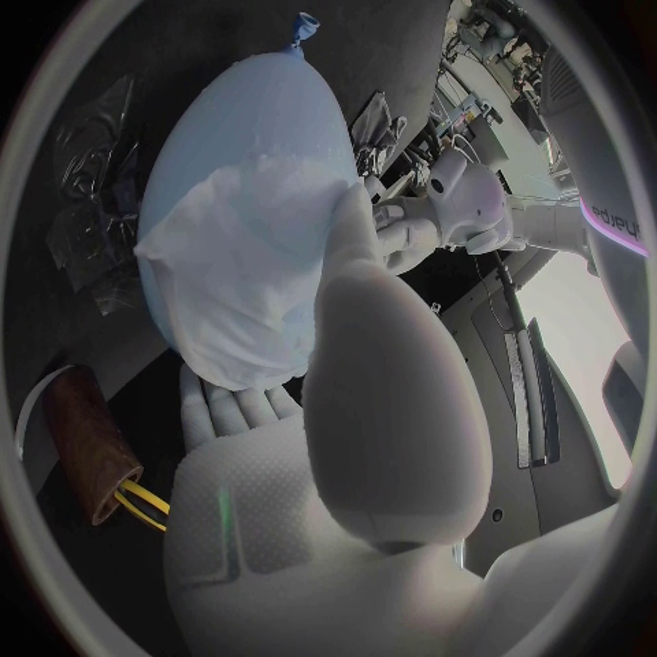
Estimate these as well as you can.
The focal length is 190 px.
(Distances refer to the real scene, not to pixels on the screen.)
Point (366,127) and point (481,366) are 2020 millimetres apart.
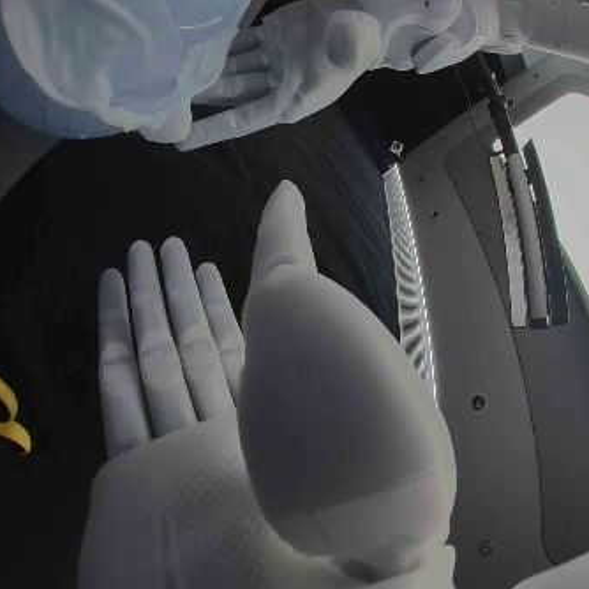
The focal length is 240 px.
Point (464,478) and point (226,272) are 1243 millimetres apart.
